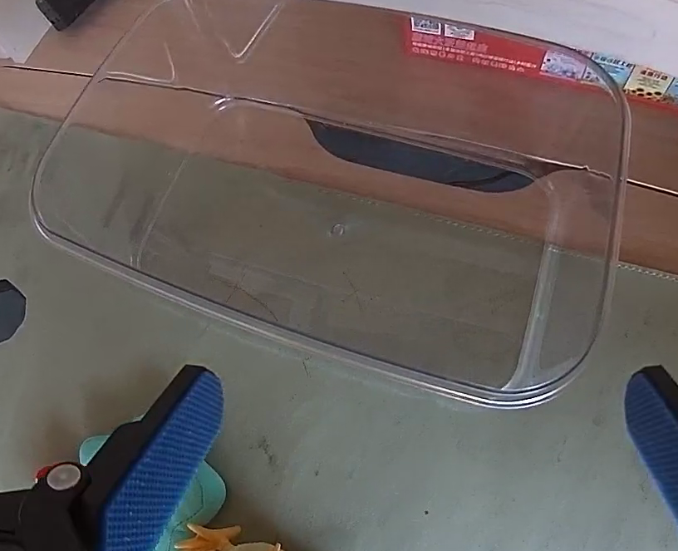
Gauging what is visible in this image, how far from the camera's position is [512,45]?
27.2 centimetres

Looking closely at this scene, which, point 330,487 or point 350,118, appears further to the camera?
point 350,118

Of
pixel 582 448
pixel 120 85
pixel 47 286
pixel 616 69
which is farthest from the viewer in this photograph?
pixel 120 85

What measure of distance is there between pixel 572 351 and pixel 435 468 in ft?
0.30

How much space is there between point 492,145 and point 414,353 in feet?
0.43

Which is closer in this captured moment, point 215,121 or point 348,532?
point 348,532

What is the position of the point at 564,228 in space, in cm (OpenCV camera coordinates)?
(12.2, -2.4, 25.8)

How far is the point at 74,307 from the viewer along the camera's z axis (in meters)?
0.28

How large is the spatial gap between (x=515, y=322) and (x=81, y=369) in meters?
0.24

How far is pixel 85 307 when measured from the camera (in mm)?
280

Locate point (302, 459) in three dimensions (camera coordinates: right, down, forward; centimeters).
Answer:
(-2.0, 9.0, 23.8)

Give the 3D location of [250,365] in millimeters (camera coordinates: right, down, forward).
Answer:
(-46, 46, 256)

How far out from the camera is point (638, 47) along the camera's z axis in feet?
0.50

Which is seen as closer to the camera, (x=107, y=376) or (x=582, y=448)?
(x=582, y=448)

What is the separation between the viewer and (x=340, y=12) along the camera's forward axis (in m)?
0.33

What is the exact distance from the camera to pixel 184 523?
21.1 centimetres

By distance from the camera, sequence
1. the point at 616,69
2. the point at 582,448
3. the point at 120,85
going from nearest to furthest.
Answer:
the point at 582,448 → the point at 616,69 → the point at 120,85

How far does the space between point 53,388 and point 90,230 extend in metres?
0.10

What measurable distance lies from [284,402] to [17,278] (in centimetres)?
20.2

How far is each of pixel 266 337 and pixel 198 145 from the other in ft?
0.43

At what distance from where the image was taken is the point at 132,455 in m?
0.08

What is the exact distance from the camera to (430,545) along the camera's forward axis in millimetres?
217

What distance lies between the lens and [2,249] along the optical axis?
0.30m
